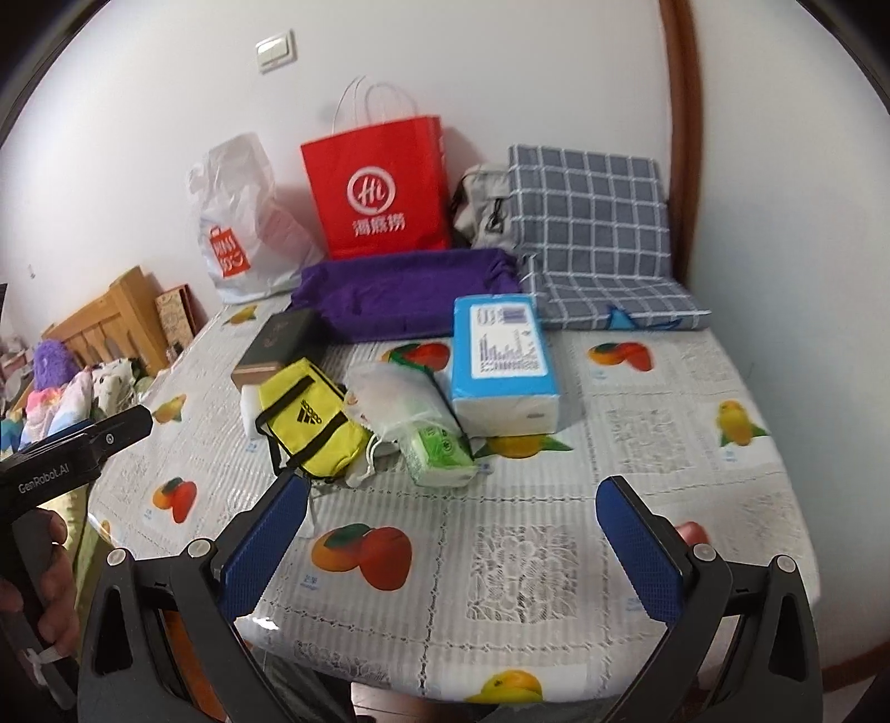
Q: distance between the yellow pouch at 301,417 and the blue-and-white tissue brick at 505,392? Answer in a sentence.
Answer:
The distance from the yellow pouch at 301,417 to the blue-and-white tissue brick at 505,392 is 17.7 centimetres.
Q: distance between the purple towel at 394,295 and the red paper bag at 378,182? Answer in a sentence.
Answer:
The distance from the purple towel at 394,295 to the red paper bag at 378,182 is 20.2 centimetres.
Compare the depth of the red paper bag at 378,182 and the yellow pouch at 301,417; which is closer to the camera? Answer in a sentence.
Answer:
Of the red paper bag at 378,182 and the yellow pouch at 301,417, the lower depth value goes to the yellow pouch.
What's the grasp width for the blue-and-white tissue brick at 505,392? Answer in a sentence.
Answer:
The physical width of the blue-and-white tissue brick at 505,392 comes out to 8.7 centimetres.
